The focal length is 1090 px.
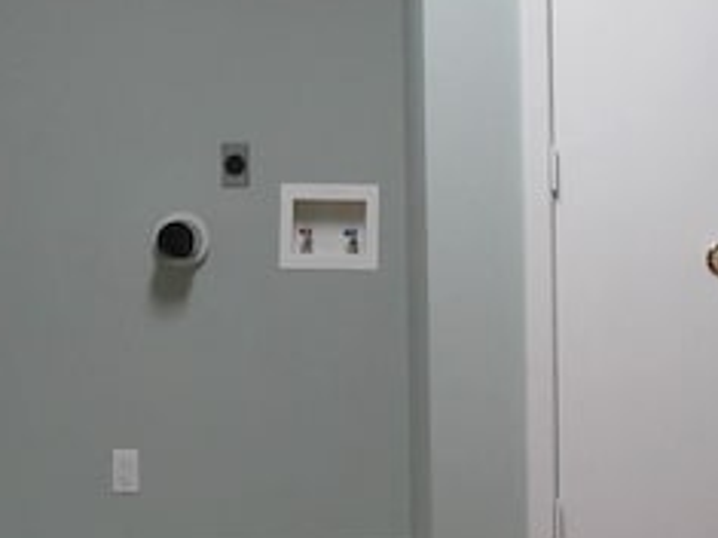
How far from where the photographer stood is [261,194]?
119 inches

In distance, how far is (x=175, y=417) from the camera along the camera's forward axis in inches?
120

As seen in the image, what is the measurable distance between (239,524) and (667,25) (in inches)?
68.7

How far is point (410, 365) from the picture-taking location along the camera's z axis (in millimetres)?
3006

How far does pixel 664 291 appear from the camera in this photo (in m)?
2.43

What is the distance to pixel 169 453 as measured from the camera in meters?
3.05

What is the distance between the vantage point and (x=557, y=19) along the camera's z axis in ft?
7.81

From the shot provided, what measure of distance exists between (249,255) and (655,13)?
1.26m

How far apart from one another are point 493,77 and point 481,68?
34 millimetres

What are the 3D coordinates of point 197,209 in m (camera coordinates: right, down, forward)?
(-0.46, -0.17, 3.01)

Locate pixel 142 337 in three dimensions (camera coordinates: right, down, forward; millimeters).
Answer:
(-614, 191, 3032)

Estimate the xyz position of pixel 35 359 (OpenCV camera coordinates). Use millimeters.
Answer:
(-914, 252, 3018)

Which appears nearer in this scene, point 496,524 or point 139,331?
point 496,524

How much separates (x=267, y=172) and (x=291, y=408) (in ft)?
2.18

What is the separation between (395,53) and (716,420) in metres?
1.29

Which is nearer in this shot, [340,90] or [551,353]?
[551,353]

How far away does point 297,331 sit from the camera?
10.0 ft

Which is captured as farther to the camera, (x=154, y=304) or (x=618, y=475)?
(x=154, y=304)

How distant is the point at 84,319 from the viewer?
302 cm

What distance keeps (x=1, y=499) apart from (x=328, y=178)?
1.29 m

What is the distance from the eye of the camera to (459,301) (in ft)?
7.97
